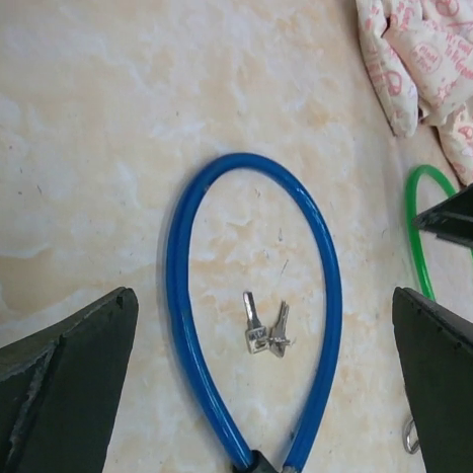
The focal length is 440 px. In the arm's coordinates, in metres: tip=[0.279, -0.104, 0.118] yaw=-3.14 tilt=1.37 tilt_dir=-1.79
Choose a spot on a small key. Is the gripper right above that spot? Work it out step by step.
Small key: pixel (258, 332)
Spot straight below the gripper: (107, 339)
Gap right in the picture ≈ 0.108 m
Gap up in the picture ≈ 0.020 m
Picture right, in the arm's axes = (cos(yaw), sin(yaw)) = (cos(-3.14), sin(-3.14)) = (-1.000, -0.002)
Picture up, in the arm's axes = (-sin(yaw), cos(yaw)) = (0.002, -1.000)
Move = gap right * picture right + gap up * picture up = 0.108 * (-1.000, -0.002) + 0.020 * (0.002, -1.000) = (-0.108, -0.020) m
New position = tip + move = (0.279, -0.104) + (-0.108, -0.020) = (0.171, -0.124) m
Distance to move = sqrt((-0.108)^2 + (-0.020)^2) = 0.110 m
Lined up (within 0.02 m)? 0.110 >= 0.02, so no
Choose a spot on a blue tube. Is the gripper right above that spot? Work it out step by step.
Blue tube: pixel (240, 160)
Spot straight below the gripper: (107, 339)
Gap right in the picture ≈ 0.075 m
Gap up in the picture ≈ 0.136 m
Picture right, in the arm's axes = (cos(yaw), sin(yaw)) = (cos(-3.14), sin(-3.14)) = (-1.000, -0.002)
Picture up, in the arm's axes = (-sin(yaw), cos(yaw)) = (0.002, -1.000)
Move = gap right * picture right + gap up * picture up = 0.075 * (-1.000, -0.002) + 0.136 * (0.002, -1.000) = (-0.075, -0.136) m
New position = tip + move = (0.279, -0.104) + (-0.075, -0.136) = (0.204, -0.240) m
Distance to move = sqrt((-0.075)^2 + (-0.136)^2) = 0.155 m
Lined up (within 0.02 m)? 0.155 >= 0.02, so no
